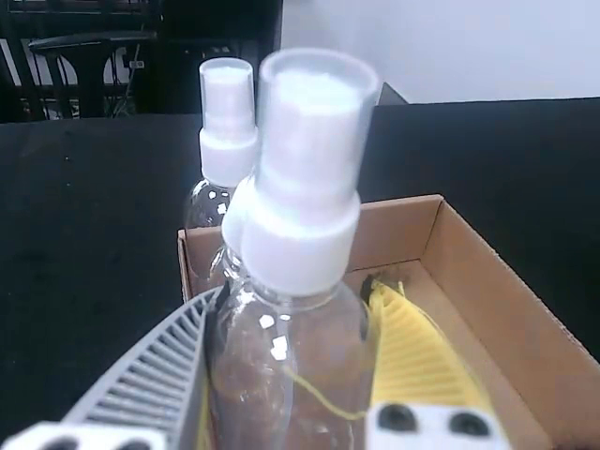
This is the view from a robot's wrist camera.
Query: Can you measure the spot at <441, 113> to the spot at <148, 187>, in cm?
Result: 34.7
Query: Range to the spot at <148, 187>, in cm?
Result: 34.8
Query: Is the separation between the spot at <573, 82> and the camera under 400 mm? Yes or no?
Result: no
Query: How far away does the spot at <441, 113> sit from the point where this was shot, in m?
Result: 0.503
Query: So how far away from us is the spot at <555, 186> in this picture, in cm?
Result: 40.2
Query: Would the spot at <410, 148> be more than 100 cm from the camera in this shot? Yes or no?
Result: no
